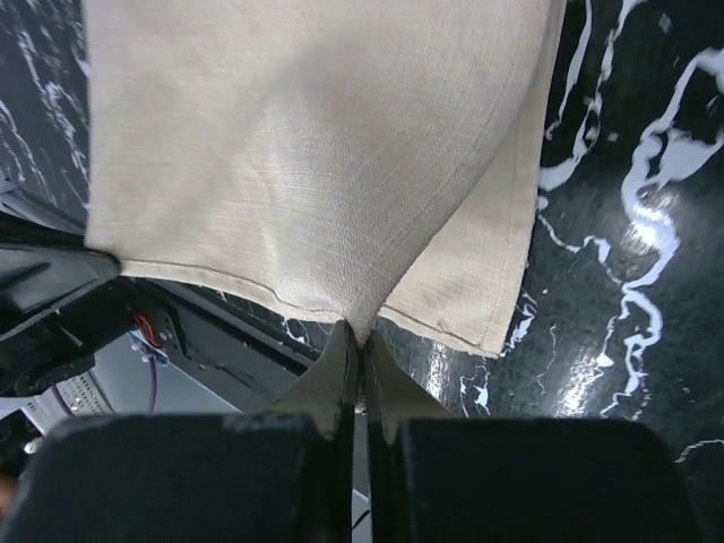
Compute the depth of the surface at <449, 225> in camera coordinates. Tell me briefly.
Maybe 0.215 m.
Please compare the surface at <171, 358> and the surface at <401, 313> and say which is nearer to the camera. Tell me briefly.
The surface at <401, 313> is closest.
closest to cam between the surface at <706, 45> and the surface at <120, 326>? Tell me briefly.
Pretty sure it's the surface at <706, 45>.
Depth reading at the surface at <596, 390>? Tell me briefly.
About 0.217 m.
